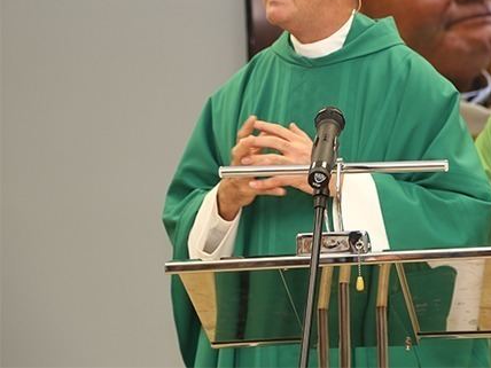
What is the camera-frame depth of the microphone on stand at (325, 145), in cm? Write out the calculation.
Edges: (334, 107), (315, 192)
Physical span across the line of sight ≈ 17.8 cm
Span in pixels = sqrt((334 - 315)^2 + (192 - 107)^2) = 87 px
Focal length ≈ 2790 px
Depth = focal length * physical span / span in pixels = 2790 * 17.8 / 87 = 570.8 cm
